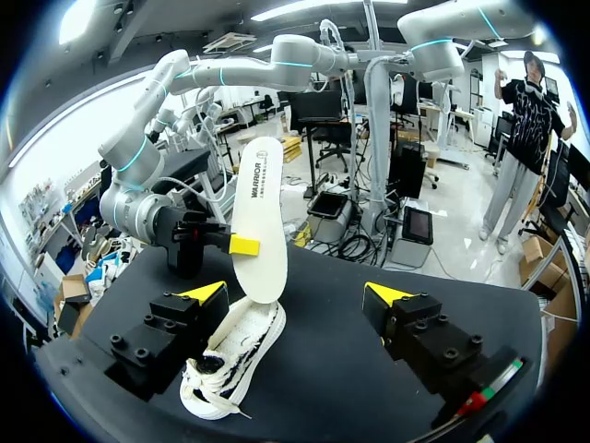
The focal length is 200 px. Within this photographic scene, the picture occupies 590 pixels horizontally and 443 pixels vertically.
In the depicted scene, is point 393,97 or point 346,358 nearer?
point 346,358

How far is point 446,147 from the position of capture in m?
2.637

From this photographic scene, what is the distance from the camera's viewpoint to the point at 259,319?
0.286 meters

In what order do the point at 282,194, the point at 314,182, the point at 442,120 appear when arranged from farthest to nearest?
the point at 442,120 → the point at 282,194 → the point at 314,182

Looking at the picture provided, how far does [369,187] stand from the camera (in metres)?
1.324

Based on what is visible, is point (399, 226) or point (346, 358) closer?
point (346, 358)

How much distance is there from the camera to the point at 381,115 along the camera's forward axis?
760 millimetres

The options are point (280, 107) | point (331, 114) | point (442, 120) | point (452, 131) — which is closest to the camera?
point (331, 114)

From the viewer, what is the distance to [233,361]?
17.4cm

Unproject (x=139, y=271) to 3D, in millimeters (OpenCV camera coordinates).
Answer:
(-473, 165, 428)

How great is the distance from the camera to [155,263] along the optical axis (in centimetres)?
44.9

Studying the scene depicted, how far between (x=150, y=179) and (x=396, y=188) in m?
1.455

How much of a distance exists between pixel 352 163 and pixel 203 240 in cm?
102.5

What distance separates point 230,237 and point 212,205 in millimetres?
1467

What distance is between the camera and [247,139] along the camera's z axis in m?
2.721

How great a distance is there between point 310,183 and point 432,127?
3.655 meters

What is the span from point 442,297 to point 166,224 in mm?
506

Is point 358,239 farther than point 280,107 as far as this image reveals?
No

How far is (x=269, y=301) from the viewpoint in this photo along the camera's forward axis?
0.260 m

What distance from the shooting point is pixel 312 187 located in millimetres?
1961

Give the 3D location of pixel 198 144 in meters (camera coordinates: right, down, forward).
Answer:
(-0.960, -0.708, 1.642)

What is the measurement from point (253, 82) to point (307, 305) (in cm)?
57.4

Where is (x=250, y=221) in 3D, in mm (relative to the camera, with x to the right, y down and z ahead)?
(-65, 7, 269)
